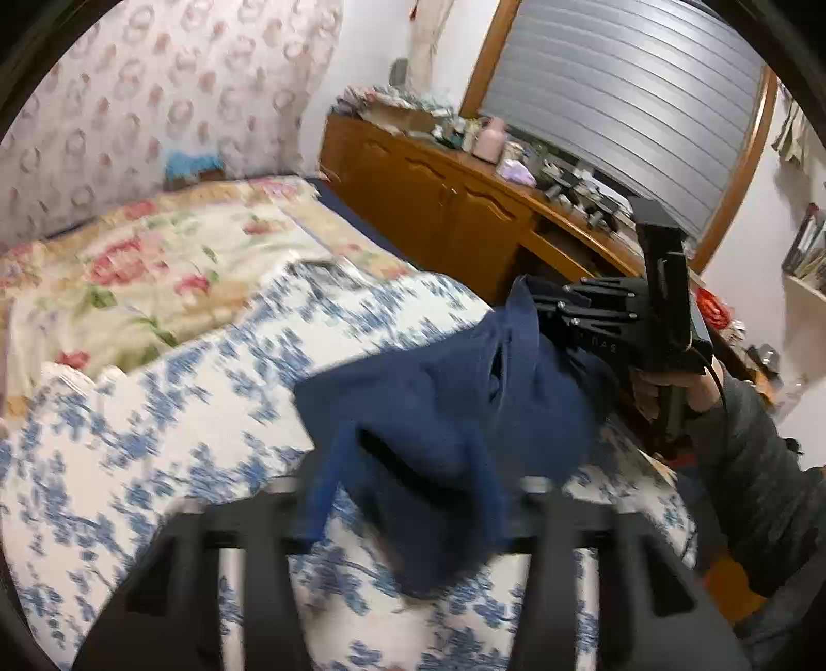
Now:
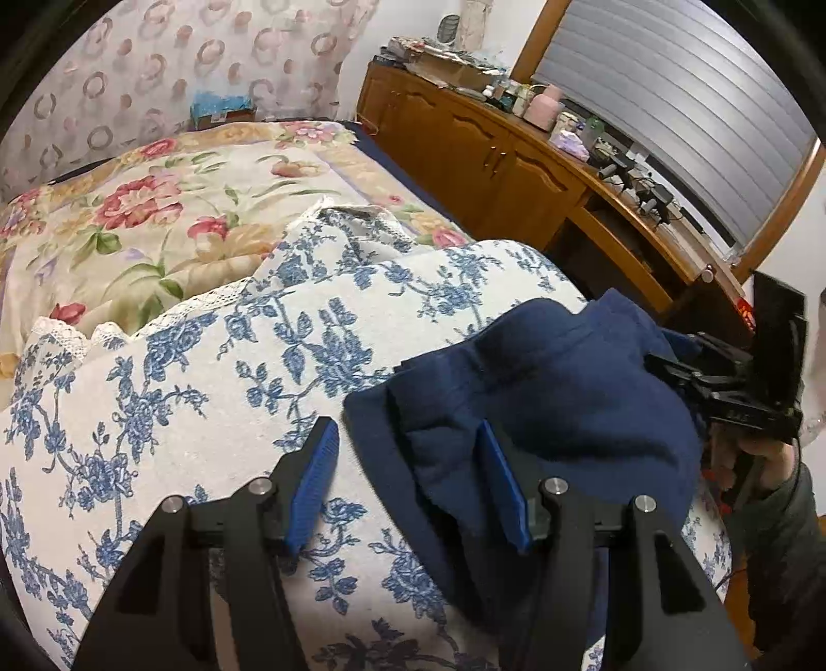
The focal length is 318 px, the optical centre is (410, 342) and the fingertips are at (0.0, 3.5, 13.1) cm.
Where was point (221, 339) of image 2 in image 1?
[214, 357]
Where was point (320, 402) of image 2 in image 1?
[279, 391]
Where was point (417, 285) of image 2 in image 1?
[345, 315]
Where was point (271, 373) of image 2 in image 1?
[249, 376]
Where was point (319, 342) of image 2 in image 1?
[278, 356]
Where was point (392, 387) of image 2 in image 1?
[321, 379]
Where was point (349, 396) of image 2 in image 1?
[296, 386]
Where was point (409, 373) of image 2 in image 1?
[333, 371]
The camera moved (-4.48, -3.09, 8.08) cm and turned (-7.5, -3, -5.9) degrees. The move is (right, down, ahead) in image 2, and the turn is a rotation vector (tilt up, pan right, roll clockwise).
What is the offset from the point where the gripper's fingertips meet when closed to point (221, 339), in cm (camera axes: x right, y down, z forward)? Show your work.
In image 1: (214, 357)
Lens distortion: large, but it has little effect on this depth
Without the rotation = (214, 357) rotated by (7.5, 3, 5.9) degrees = (237, 297)
Shift in y = 297 - 339 = -42 px
Pixels from centre = 297 - 342 = -45 px
Depth = (focal length · move down - pixels from centre · move ahead) / shift = (318 · (-3.09) - (-45) · 8.08) / (-42) = (-982.62 - (-363.6)) / (-42) = -619.02 / (-42) = 14.7 cm
Right of the camera ≈ -10.0 cm
Down from the camera ≈ -0.2 cm
From the fingertips = (right, down, depth) - fingertips = (-10.0, -0.2, 14.7) - (0.0, 3.5, 13.1) = (-10.0, -3.7, 1.6) cm
Between the fingers? no
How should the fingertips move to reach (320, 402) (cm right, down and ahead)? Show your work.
In image 1: (279, 391)
Lens distortion: small
Without the rotation = (279, 391) rotated by (7.5, 3, 5.9) degrees = (297, 336)
Shift in y = 336 - 402 = -66 px
Pixels from centre = 336 - 342 = -6 px
Depth = (focal length · move down - pixels from centre · move ahead) / shift = (318 · (-3.09) - (-6) · 8.08) / (-66) = (-982.62 - (-48.48)) / (-66) = -934.14 / (-66) = 14.2 cm
Right of the camera ≈ -4.2 cm
Down from the camera ≈ 2.8 cm
From the fingertips = (right, down, depth) - fingertips = (-4.2, 2.8, 14.2) - (0.0, 3.5, 13.1) = (-4.2, -0.7, 1.1) cm
Between the fingers? maybe
